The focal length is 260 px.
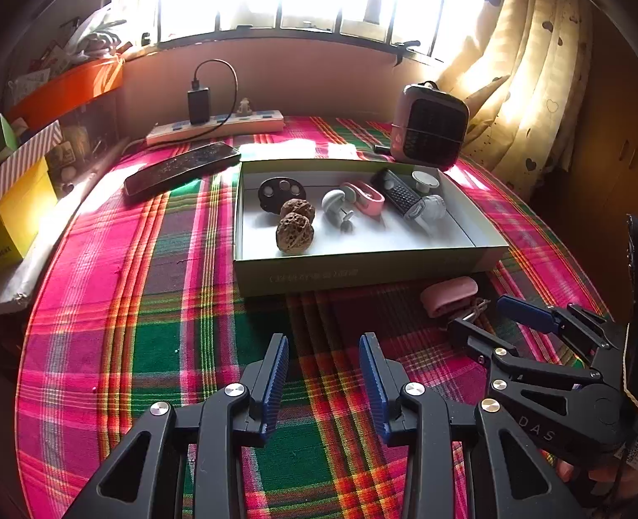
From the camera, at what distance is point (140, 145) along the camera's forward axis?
37.1cm

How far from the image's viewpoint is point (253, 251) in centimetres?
20.0

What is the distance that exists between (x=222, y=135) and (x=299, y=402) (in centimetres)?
43.1

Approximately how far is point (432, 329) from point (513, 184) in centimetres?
96.0

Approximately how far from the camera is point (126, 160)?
0.33 meters

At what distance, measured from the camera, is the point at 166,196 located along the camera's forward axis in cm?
25.1

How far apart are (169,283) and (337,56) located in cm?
60.3

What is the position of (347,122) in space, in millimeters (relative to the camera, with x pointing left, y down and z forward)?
(-64, -310, 521)

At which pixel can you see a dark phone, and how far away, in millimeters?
(181, 169), 276 millimeters

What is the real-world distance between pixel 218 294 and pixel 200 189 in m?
0.15

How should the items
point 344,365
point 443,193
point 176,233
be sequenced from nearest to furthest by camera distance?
point 344,365 < point 176,233 < point 443,193

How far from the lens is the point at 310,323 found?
0.17m

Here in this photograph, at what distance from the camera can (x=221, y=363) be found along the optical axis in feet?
0.45

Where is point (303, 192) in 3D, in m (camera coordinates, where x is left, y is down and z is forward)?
(0.015, -0.065, 0.244)

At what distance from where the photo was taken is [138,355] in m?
0.13

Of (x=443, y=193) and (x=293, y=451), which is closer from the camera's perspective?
(x=293, y=451)

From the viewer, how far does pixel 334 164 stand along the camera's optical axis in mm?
266

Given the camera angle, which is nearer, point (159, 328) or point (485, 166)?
point (159, 328)
